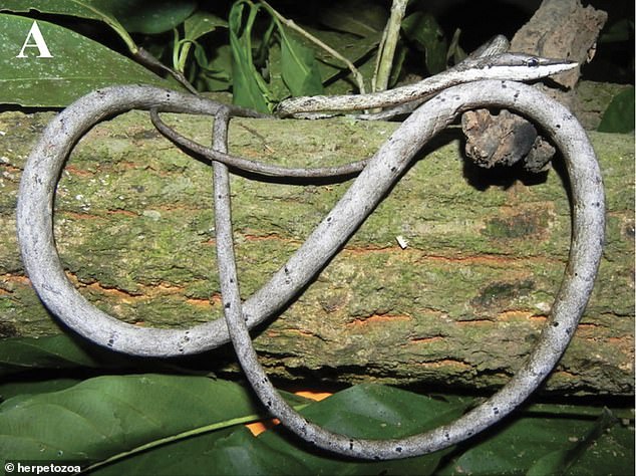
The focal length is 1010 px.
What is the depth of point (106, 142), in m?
0.31
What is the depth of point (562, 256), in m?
0.31
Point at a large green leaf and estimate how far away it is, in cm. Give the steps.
Location: (299, 66)
Endpoints: (282, 26), (311, 94)
Size in pixels = √((311 − 282)² + (94 − 26)²) = 74 px
True size ≈ 2.7 cm
Distance from the camera = focal length × true size ÷ size in pixels = 1010 × 2.7 ÷ 74 = 36.9 cm
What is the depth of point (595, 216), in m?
0.30
